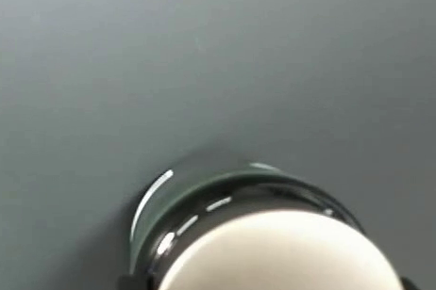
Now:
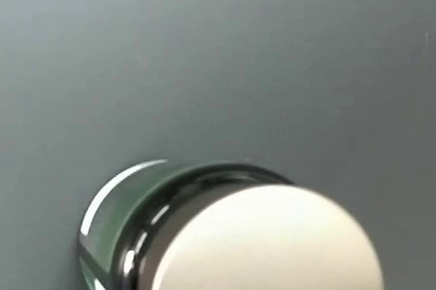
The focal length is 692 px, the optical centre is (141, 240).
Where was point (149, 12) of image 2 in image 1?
[220, 1]
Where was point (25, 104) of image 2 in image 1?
[73, 56]
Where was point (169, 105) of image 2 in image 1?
[213, 99]
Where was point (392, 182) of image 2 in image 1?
[398, 234]
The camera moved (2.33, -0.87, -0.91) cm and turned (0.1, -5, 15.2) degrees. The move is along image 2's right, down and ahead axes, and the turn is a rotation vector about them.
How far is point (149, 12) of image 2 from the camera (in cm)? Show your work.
Same point in image 1: (220, 1)
Lens distortion: small
Corrected for the turn = (220, 1) rotated by (-0.1, 5, -15.2) degrees = (215, -20)
Parallax in x = 215 - 149 = 66 px
Pixels from centre = 215 - 141 = 74 px
Depth = (focal length * move right - pixels from centre * move ahead) / parallax = (692 * 2.33 - 74 * (-0.91)) / 66 = (1612.36 - (-67.34)) / 66 = 1679.7 / 66 = 25.4 cm
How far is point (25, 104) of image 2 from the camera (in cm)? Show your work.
Same point in image 1: (73, 56)
Lens distortion: small
Corrected for the turn = (73, 56) rotated by (-0.1, 5, -15.2) degrees = (88, 75)
Parallax in x = 88 - 25 = 63 px
Pixels from centre = 88 - 141 = -53 px
Depth = (focal length * move right - pixels from centre * move ahead) / parallax = (692 * 2.33 - (-53) * (-0.91)) / 63 = (1612.36 - 48.23) / 63 = 1564.13 / 63 = 24.8 cm
